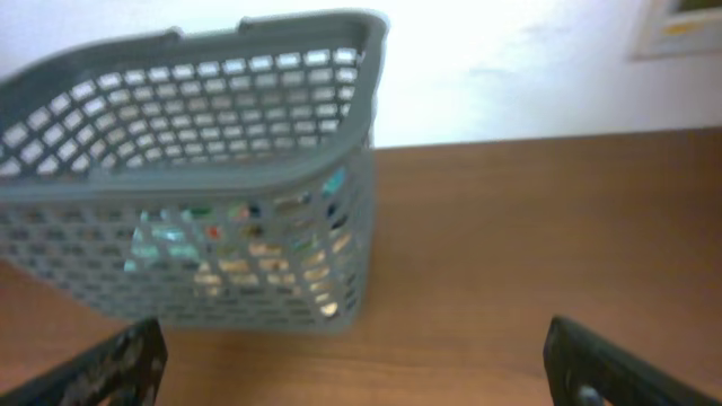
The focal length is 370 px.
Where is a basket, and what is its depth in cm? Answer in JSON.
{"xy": [186, 159], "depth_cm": 56.3}
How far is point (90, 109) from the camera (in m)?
0.502
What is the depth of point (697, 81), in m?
0.563
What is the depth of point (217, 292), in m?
0.372
